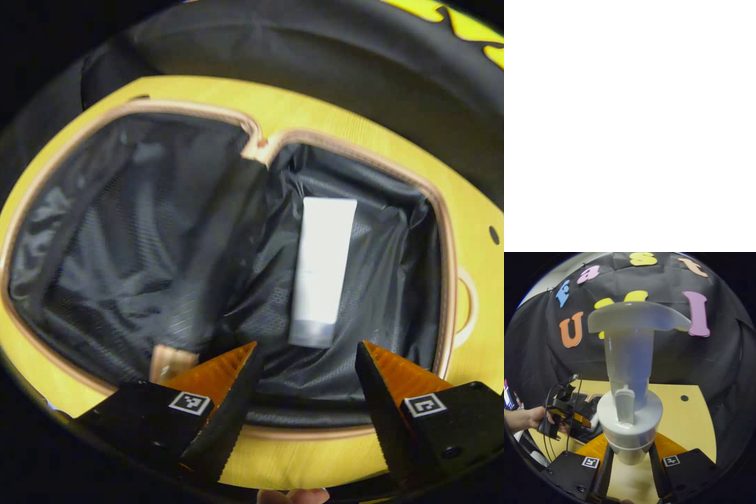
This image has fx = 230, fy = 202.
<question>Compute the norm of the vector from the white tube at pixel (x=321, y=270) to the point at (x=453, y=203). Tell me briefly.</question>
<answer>35 cm</answer>
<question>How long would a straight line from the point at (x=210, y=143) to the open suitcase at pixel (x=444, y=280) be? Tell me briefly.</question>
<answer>About 29 cm apart.</answer>
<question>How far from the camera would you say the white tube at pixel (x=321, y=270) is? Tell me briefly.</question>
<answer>I'd estimate 20 cm.</answer>
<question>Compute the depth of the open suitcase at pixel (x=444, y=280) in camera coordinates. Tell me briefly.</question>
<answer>Approximately 16 cm.</answer>
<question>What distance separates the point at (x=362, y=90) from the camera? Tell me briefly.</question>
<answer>About 25 cm from the camera.</answer>
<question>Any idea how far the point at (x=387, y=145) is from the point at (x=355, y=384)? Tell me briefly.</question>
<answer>Somewhere around 44 cm.</answer>
